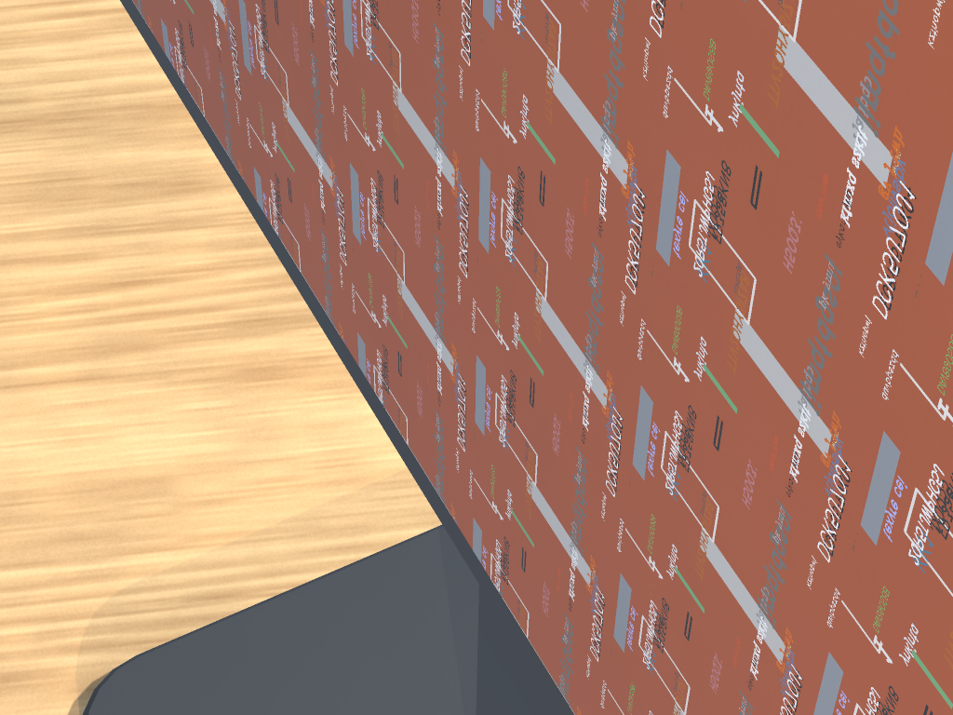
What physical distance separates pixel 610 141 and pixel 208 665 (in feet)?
1.128

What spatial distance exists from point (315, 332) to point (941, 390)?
0.476m

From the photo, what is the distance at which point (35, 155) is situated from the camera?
0.810 metres

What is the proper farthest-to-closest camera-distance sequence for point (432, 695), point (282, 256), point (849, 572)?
point (432, 695), point (282, 256), point (849, 572)

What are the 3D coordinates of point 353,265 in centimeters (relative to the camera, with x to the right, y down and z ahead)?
(-2.7, -2.0, 53.2)

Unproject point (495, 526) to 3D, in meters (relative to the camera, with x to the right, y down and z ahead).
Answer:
(0.004, 0.036, 0.506)

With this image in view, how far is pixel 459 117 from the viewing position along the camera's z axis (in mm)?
431

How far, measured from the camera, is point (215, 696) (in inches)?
26.46

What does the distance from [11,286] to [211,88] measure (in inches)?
8.19

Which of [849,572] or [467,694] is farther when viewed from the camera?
[467,694]

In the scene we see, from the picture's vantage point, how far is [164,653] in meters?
0.681

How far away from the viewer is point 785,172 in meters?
0.319

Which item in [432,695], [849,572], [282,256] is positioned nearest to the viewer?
[849,572]

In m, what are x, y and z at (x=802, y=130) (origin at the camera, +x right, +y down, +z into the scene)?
(0.042, -0.029, 0.310)

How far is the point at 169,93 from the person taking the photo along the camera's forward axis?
828mm

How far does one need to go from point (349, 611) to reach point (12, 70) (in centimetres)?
25.7

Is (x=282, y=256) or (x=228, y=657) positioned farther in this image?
(x=228, y=657)

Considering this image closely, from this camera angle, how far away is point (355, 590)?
0.694 metres

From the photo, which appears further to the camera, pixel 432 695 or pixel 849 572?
pixel 432 695

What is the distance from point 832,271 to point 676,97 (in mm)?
40

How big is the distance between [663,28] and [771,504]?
76 mm

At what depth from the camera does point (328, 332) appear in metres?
0.576

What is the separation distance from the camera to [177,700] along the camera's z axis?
2.202 ft
